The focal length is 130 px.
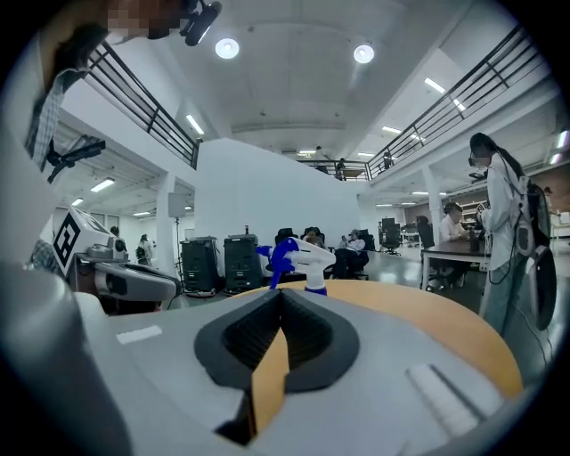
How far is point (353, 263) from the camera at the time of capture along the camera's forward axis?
198.7 centimetres

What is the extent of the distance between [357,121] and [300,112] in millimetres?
1791

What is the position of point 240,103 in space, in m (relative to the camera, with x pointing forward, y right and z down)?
(2.933, -1.277, -3.449)

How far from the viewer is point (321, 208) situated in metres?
2.535

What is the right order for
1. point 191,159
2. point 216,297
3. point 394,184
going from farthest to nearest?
1. point 394,184
2. point 191,159
3. point 216,297

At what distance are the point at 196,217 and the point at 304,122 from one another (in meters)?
4.256

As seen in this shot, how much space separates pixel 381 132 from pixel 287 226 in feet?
14.266

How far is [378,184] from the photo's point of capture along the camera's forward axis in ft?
10.887

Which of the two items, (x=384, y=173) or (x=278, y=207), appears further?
(x=384, y=173)

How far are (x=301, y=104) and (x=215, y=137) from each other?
2794mm

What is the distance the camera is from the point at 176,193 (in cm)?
150.3

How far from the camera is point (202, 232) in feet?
7.784

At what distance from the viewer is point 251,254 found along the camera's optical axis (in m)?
1.859

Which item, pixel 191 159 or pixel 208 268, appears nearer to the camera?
pixel 208 268

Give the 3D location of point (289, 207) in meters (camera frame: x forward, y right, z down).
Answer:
(2.482, 0.074, -0.321)

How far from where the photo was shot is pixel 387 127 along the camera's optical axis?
117.30 inches

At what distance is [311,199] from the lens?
2.535 meters

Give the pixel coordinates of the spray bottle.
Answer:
(298,259)
